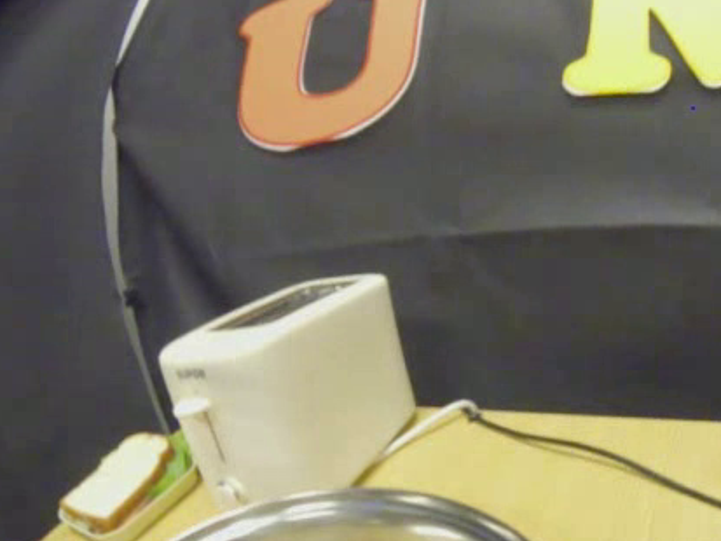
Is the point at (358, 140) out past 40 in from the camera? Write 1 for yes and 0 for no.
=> 0
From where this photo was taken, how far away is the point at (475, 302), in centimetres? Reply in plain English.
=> The depth of the point at (475, 302) is 64.0 cm.
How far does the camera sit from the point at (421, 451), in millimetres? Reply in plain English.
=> The point at (421, 451) sits 506 mm from the camera.
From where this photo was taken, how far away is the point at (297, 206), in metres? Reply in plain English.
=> From where the picture was taken, the point at (297, 206) is about 0.743 m away.
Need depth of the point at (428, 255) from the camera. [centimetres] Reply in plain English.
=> The camera sees the point at (428, 255) at a depth of 66.6 cm.
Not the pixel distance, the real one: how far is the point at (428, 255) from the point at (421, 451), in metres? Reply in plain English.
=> From the point at (428, 255) to the point at (421, 451) it is 0.264 m.
